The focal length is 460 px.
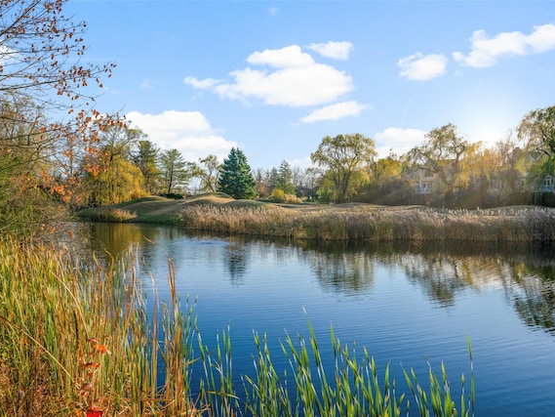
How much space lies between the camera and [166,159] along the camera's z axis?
60.4 m

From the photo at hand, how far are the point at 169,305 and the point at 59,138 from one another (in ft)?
11.1

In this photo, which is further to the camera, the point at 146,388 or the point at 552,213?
the point at 552,213

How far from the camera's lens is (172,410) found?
346 centimetres

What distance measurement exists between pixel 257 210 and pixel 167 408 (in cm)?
2248

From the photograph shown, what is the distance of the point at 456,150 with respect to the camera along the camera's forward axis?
42127mm

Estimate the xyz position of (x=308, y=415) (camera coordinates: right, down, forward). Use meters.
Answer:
(0.20, 1.35, 3.00)

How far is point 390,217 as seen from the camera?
21951 mm

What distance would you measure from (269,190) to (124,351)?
66.9m

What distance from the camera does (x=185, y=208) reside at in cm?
3567

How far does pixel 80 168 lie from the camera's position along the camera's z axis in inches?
315

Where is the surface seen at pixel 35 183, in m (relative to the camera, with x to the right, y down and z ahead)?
(-4.43, -0.47, 8.56)

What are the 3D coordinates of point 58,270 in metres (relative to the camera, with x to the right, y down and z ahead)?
(-2.41, 0.68, 5.12)

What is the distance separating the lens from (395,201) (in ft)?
152

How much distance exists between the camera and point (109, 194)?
1549 inches

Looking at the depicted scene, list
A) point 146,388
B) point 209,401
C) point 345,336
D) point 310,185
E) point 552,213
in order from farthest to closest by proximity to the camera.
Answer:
point 310,185 → point 552,213 → point 345,336 → point 209,401 → point 146,388

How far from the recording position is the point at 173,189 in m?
61.8

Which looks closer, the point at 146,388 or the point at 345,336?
the point at 146,388

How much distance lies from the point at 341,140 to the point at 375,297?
41.4 m

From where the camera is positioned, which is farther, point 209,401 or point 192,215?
point 192,215

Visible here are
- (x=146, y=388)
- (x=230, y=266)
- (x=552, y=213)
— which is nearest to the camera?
(x=146, y=388)

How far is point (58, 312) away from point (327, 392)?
2.18 m

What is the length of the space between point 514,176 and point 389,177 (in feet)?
46.2
